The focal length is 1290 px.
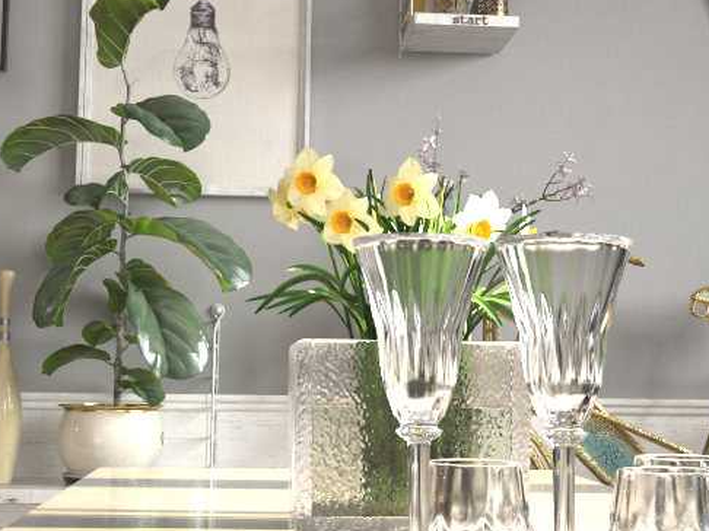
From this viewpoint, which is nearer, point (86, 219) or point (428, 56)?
point (86, 219)

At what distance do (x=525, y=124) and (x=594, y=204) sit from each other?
0.27 m

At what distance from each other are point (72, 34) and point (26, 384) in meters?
0.89

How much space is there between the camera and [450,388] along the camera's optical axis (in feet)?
2.50

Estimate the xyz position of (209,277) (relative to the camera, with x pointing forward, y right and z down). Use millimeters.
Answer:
(3246, -364, 31)

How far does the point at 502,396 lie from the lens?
3.76ft

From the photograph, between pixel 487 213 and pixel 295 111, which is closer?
pixel 487 213

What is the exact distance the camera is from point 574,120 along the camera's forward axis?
3.35 m

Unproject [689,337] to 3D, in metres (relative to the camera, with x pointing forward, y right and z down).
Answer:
(3.33, 0.87, 0.19)

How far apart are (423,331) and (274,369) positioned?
2509mm

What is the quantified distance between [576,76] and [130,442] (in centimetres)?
147

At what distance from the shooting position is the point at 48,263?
3217 millimetres

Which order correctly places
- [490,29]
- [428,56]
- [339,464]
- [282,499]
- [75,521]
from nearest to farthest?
[339,464] → [75,521] → [282,499] → [490,29] → [428,56]

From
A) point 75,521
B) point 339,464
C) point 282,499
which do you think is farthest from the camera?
point 282,499

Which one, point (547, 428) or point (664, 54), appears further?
point (664, 54)

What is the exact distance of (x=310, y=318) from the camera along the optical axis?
3257 mm

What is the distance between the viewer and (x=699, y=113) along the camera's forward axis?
3.38 meters

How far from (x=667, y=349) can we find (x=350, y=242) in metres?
2.31

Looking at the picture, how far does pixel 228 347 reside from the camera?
3234 millimetres

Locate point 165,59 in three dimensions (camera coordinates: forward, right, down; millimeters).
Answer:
(3258, -477, -522)

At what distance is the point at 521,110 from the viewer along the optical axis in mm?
3344

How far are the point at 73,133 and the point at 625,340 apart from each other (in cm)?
147

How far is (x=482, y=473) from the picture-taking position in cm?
90
